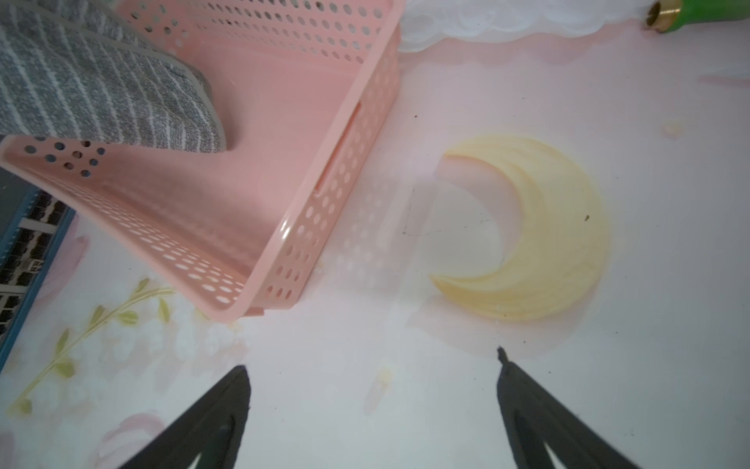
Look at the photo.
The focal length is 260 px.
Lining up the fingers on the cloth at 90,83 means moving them 23.2 cm to the left and 9.2 cm up.
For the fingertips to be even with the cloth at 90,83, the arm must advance 17.6 cm.
